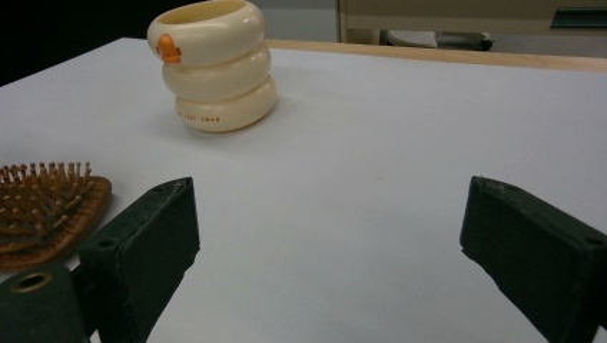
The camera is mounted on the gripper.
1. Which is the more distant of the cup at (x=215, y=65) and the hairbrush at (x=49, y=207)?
the cup
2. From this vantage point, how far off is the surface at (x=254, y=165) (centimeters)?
25.8 cm
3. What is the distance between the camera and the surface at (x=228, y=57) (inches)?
10.2 in
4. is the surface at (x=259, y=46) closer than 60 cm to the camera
yes
